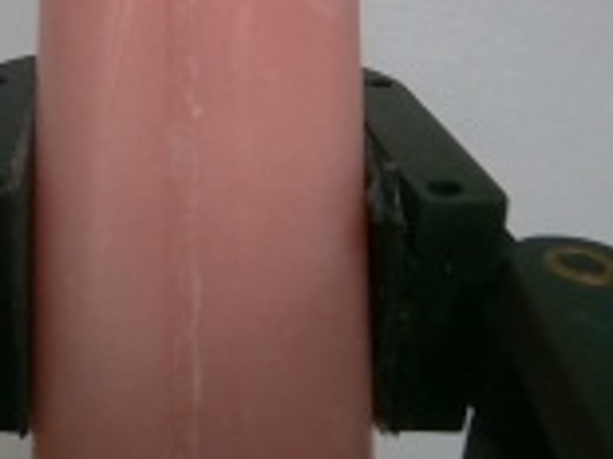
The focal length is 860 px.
(1) Give the depth of the point at (x=302, y=302) relative to the camera. In mm, please. Number only.
Solution: 80
(2) What is the depth value of the point at (x=266, y=369)? In mm, please. Number only.
Solution: 78
(3) The point at (x=531, y=290) is how far from the camera? In mm, please. Number only.
Solution: 78
(4) I want to know how far the point at (x=207, y=282) is from the camera. In mm, please. Number only.
Solution: 77
(5) What's the z-distance of the point at (x=259, y=168) from the camera? In mm, please. Number only.
Solution: 79
(6) From this vantage point, how far off is the point at (x=385, y=211)? In mm, please. Number only.
Solution: 85
(7) How far back from the lens is the point at (x=591, y=441)? In mm, please. Number only.
Solution: 65
(8) How far are the point at (x=266, y=369) and the point at (x=259, y=168) from each other? In mm, please. Number only.
Solution: 18
